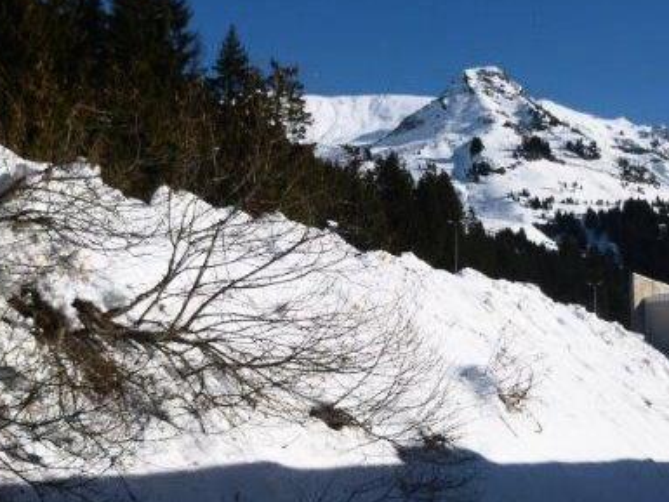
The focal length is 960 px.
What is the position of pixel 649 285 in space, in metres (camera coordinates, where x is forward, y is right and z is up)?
(19.13, 6.26, -0.69)

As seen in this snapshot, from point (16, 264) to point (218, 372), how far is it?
1.74 metres

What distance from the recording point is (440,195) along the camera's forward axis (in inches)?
1973

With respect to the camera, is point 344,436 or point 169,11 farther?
point 169,11

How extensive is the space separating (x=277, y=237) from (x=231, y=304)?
3.60 ft

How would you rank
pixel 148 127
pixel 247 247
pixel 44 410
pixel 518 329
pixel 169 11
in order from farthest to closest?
1. pixel 169 11
2. pixel 518 329
3. pixel 148 127
4. pixel 247 247
5. pixel 44 410

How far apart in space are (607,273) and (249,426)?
69399mm

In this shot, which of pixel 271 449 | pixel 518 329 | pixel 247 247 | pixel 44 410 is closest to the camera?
pixel 44 410

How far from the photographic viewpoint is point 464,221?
55.1 meters

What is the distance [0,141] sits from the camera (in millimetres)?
9539

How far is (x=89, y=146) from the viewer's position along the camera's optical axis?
9.39 metres

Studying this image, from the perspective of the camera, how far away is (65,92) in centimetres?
1358

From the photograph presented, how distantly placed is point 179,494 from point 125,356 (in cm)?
126

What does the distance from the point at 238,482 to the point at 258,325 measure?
176cm

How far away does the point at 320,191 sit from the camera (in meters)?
10.3

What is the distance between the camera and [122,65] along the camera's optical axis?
23385 mm

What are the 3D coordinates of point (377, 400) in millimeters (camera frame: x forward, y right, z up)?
(8525, 385, -1326)

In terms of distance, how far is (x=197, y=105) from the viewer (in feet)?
36.2

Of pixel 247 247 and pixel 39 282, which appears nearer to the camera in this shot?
pixel 39 282

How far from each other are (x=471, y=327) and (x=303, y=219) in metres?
3.23

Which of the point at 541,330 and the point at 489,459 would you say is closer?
the point at 489,459

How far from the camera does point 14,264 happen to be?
715 centimetres

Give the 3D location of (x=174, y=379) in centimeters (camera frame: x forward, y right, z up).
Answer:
(727, -121, -97)
